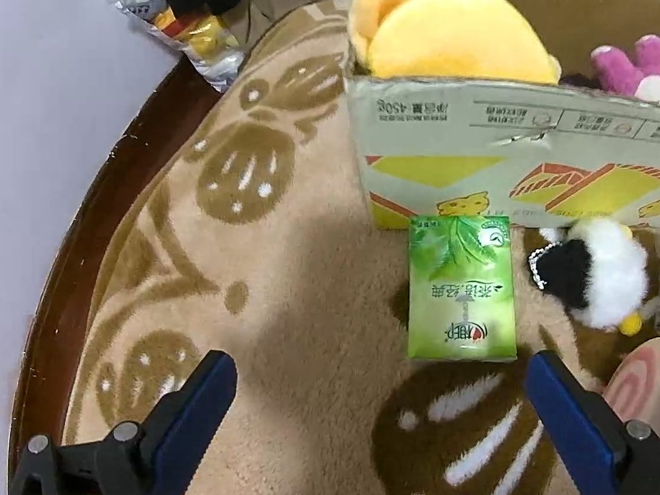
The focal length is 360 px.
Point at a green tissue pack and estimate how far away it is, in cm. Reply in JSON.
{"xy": [460, 258], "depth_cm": 17.5}
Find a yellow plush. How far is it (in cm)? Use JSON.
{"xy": [453, 30], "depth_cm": 11.0}
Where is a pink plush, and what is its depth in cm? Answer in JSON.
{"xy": [649, 80], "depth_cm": 16.8}
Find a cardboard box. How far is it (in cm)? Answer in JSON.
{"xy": [538, 154], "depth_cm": 14.4}
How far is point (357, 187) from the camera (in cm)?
23.9
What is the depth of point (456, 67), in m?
0.116
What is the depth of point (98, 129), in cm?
71.8
